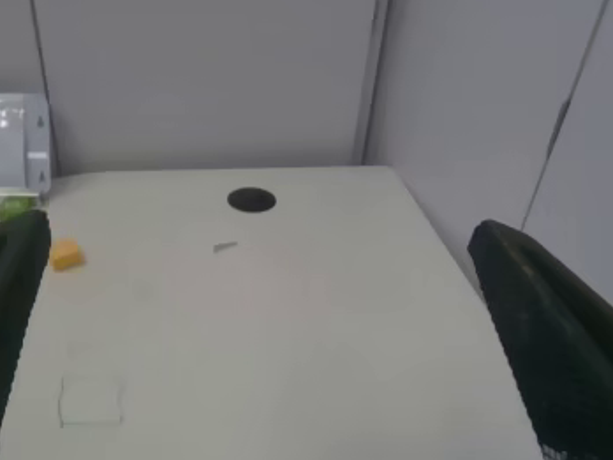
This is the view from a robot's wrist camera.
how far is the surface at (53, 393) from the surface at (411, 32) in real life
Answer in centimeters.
Approx. 56.9 centimeters.

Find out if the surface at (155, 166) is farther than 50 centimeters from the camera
Yes.

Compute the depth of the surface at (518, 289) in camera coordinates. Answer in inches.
Approx. 4.5 inches.

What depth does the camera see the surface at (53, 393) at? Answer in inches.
Approx. 16.5 inches.

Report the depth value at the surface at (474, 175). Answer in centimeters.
Approx. 61.8 centimeters.

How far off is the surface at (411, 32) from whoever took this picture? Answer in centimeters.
Approx. 72.1 centimeters.

